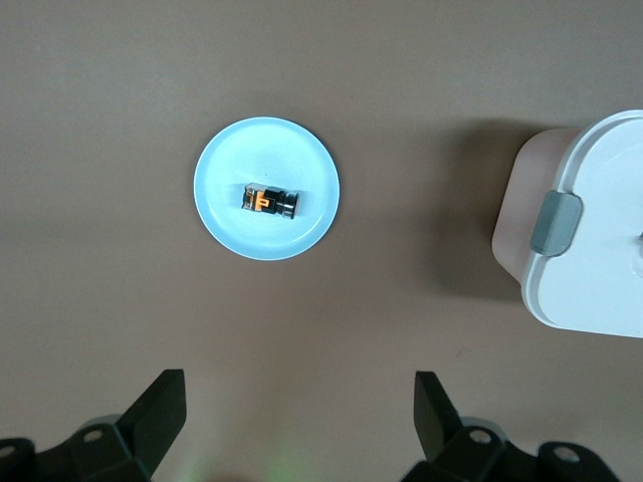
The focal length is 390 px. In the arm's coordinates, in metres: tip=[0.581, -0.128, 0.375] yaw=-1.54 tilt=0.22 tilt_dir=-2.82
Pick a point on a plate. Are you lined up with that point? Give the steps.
Plate: pixel (266, 151)
Going straight down, the gripper lands at: (298, 211)
Gap right in the picture ~ -0.038 m
Gap up in the picture ~ 0.079 m
Picture right, in the arm's axes = (cos(yaw), sin(yaw)) = (cos(-1.54), sin(-1.54)) = (0.031, -1.000)
Picture up, in the arm's axes = (-sin(yaw), cos(yaw)) = (1.000, 0.031)
Move = gap right * picture right + gap up * picture up = -0.038 * (0.031, -1.000) + 0.079 * (1.000, 0.031) = (0.078, 0.040) m
Goal = tip + move = (0.581, -0.128) + (0.078, 0.040) = (0.659, -0.088) m
Distance to move = sqrt(0.078**2 + 0.040**2) = 0.088 m
Lined up (within 0.02 m)? 0.088 >= 0.02, so no
